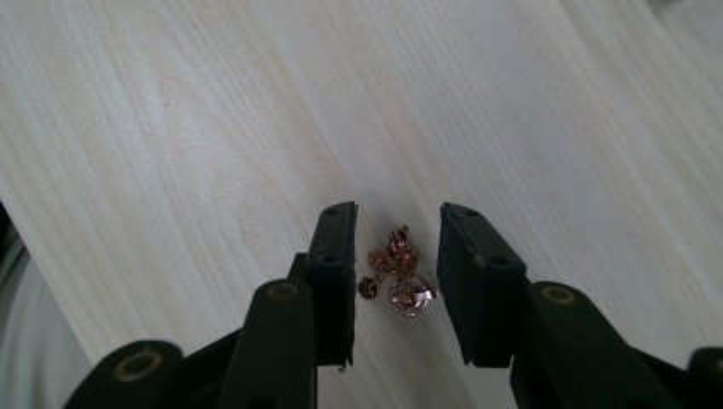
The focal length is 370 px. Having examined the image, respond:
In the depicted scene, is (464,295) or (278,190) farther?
(278,190)

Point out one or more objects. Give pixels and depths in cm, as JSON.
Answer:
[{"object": "round pendant", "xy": [410, 295], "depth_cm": 12.1}]

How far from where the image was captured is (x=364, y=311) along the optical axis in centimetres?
12.2

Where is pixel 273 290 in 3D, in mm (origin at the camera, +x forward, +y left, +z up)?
(69, 16, -16)

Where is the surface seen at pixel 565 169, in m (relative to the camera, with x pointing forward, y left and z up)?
(0.120, -0.066, 0.011)

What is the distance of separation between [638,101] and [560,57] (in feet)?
0.10

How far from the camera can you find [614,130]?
0.12 metres

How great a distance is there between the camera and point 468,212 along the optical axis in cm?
9.0

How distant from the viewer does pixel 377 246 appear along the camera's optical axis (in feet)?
0.40

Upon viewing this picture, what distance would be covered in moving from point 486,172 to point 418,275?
0.04 meters

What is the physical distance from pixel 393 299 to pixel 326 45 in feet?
0.28

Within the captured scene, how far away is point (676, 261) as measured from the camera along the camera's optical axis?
0.12 metres

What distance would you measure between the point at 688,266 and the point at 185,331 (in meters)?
0.17

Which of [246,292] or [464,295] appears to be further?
[246,292]

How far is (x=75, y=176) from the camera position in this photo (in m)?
0.12

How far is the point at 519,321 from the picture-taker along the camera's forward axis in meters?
0.07

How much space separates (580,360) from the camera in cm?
5.2
